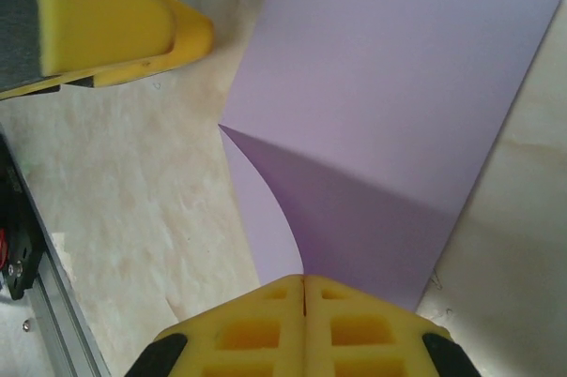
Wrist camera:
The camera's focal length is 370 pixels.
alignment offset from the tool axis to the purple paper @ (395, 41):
33 mm right; 52 mm up
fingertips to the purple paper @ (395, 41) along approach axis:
64 mm
